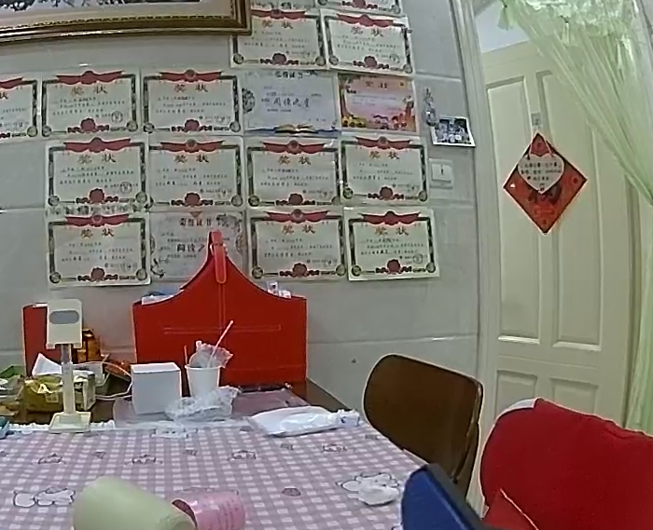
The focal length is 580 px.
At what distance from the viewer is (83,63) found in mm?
1425

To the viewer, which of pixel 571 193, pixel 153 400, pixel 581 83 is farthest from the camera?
pixel 571 193

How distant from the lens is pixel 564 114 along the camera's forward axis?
2.311m

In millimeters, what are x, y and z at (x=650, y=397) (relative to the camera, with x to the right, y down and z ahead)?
(1318, 469, 1976)

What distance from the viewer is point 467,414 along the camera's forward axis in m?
0.949

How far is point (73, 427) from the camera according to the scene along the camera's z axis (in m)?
0.910

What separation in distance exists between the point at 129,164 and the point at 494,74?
5.980 feet

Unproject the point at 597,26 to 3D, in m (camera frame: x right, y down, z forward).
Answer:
(1.075, -0.881, 1.872)

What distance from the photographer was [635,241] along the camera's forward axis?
2104 millimetres

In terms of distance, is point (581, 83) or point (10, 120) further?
point (581, 83)

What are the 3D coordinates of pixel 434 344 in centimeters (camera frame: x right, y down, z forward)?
(32.7, 22.7, 169.2)

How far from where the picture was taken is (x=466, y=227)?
5.664 ft

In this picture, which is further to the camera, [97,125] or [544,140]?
[544,140]

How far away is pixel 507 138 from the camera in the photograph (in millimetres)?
2522

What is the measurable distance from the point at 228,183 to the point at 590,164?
1.588 meters

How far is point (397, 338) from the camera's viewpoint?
65.32 inches

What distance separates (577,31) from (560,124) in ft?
1.809

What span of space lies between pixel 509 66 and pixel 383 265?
1.428 m

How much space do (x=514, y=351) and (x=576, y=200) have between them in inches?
28.70

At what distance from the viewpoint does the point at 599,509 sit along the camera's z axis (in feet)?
2.101

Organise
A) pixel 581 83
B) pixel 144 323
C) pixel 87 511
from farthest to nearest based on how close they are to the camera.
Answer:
1. pixel 581 83
2. pixel 144 323
3. pixel 87 511

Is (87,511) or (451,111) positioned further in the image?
(451,111)

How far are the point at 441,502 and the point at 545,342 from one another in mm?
2534
